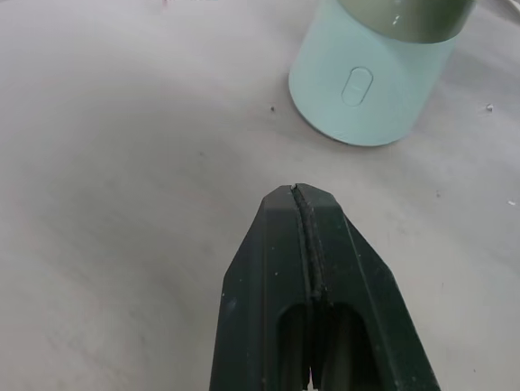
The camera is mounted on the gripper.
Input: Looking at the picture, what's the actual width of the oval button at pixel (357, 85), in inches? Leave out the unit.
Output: 0.4
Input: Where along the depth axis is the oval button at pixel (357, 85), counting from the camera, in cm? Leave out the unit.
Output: 17.1
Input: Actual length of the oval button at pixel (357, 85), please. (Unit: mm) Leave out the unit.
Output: 19
